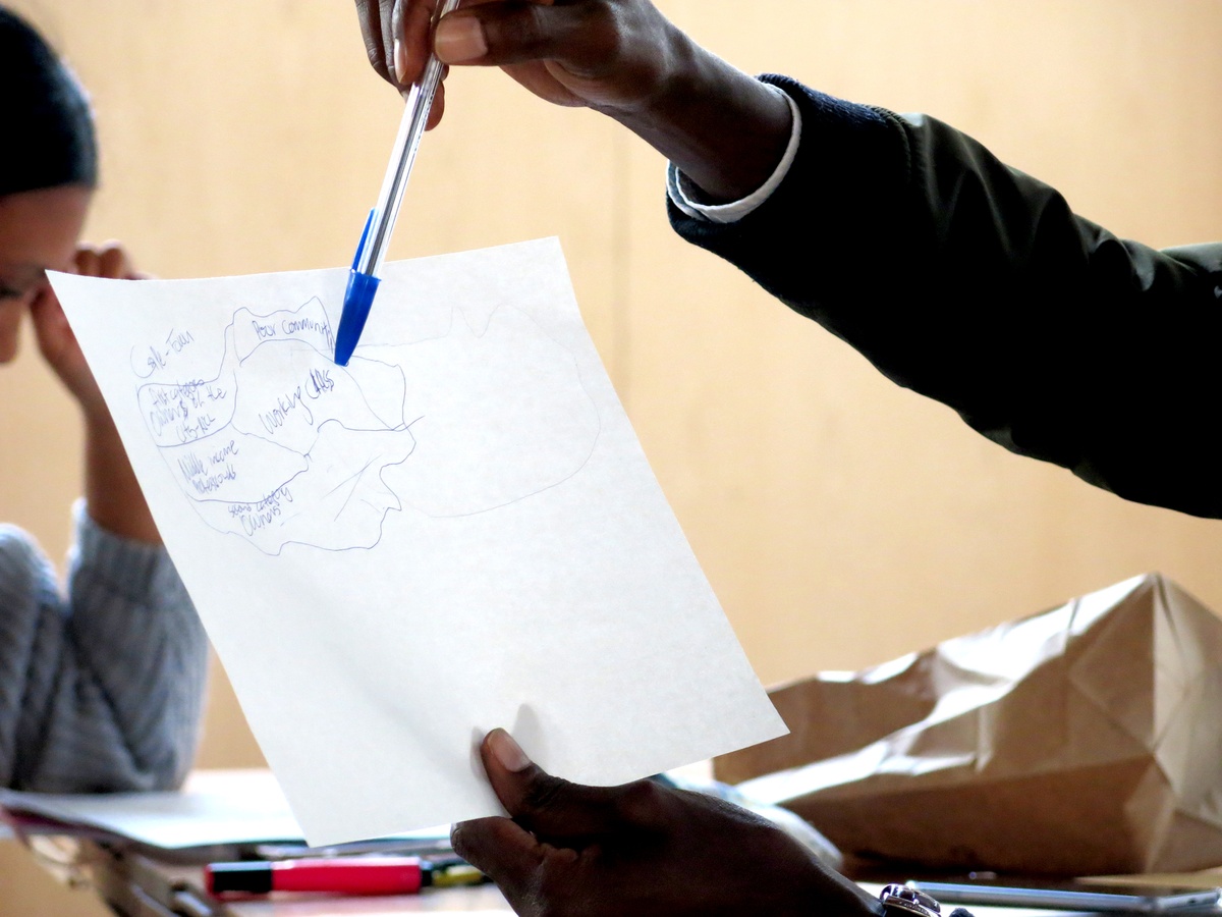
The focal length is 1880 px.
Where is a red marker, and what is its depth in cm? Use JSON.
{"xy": [334, 875], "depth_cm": 91.9}
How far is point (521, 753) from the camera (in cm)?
72.9
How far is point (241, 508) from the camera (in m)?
0.750
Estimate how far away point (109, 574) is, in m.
1.371
